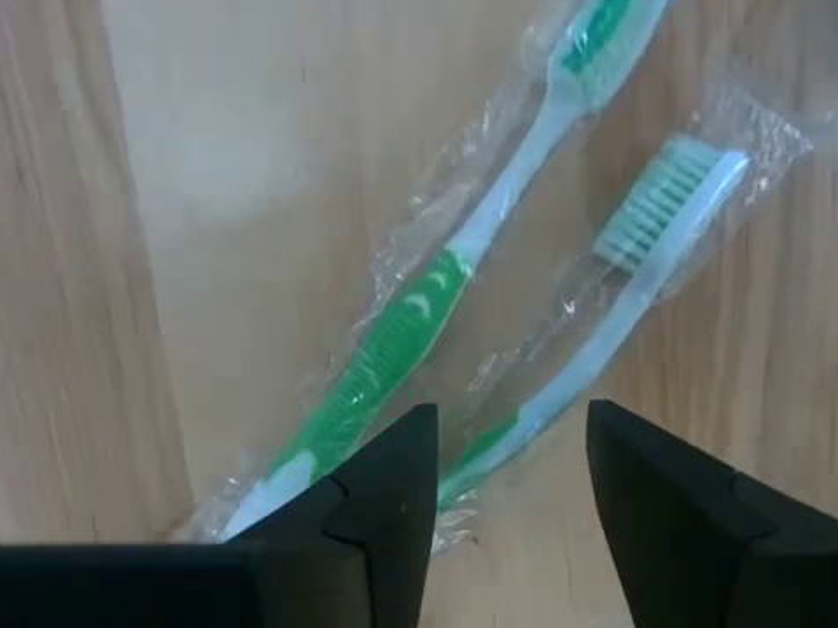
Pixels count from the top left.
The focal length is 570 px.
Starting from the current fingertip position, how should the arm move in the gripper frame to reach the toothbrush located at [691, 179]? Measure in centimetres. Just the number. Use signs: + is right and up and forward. (+3.4, +4.3, +1.7)
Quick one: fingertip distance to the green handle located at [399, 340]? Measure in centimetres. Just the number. 2.8
